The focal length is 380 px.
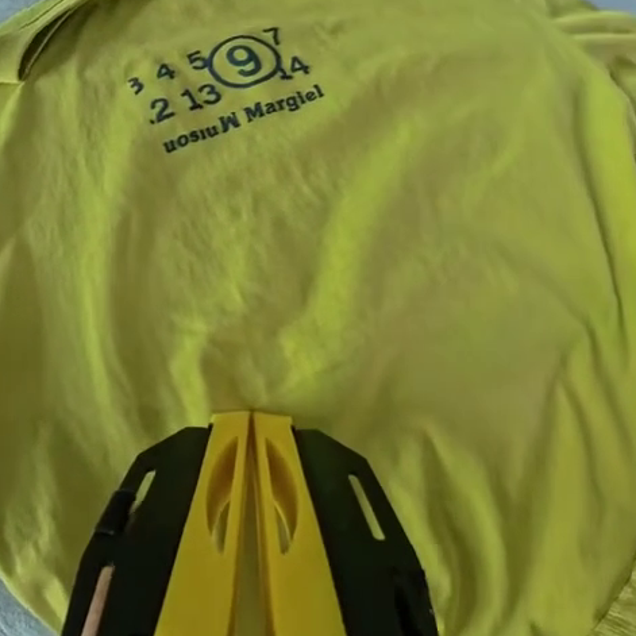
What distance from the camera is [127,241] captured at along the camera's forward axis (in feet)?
0.634

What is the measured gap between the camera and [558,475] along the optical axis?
0.215 meters

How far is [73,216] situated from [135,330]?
3.23 inches

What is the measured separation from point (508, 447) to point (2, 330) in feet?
1.003

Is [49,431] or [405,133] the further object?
[405,133]

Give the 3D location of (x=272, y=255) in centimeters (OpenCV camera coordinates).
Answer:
(-2.4, -3.4, 20.5)

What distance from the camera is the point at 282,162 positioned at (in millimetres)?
217

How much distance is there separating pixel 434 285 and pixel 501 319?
48 millimetres

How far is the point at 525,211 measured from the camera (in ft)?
0.792

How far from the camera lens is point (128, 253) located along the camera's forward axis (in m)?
0.192

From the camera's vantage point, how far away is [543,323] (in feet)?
0.751

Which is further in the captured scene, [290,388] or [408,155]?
[408,155]

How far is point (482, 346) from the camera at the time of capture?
0.218 m

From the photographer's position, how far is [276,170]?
0.216m

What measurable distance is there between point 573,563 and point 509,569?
6.3 cm

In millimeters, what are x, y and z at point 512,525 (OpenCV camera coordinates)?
(129, 120, 202)

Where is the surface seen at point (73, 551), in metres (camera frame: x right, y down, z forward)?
(-0.128, 0.117, 0.145)

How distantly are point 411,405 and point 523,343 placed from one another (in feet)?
0.282

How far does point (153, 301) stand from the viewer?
0.623ft

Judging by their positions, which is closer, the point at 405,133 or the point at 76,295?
the point at 76,295

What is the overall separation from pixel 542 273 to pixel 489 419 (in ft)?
0.337
